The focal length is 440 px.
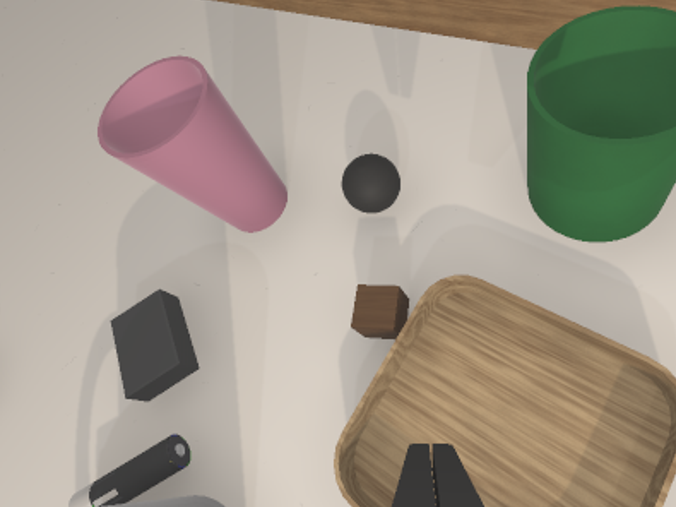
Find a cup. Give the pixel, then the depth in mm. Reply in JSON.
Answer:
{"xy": [199, 149], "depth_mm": 256}

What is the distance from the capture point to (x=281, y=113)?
388 millimetres

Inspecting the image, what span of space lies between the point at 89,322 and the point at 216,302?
0.371ft

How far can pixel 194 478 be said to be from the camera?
11.20 inches

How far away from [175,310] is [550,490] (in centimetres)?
26.0

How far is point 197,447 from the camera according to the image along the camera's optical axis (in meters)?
0.292

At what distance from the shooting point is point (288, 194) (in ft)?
1.142

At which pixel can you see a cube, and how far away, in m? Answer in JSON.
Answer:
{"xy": [380, 310], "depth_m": 0.252}

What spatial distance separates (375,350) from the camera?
0.891 feet

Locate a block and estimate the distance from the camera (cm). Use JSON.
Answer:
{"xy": [153, 346], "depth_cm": 30.9}

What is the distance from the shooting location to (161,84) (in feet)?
0.942

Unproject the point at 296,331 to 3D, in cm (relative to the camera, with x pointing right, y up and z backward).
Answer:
(-2.5, -5.1, -29.8)

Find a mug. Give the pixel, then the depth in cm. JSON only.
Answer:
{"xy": [627, 98], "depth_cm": 23.3}

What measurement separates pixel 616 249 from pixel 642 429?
96 mm

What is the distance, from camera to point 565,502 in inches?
7.95

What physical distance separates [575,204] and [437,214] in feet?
0.306

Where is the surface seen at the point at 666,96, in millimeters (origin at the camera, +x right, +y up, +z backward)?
(171, 81, -211)

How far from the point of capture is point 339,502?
0.805 feet

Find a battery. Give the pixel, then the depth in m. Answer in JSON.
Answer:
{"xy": [136, 475], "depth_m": 0.277}

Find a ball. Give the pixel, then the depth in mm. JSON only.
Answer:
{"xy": [370, 184], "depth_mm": 278}
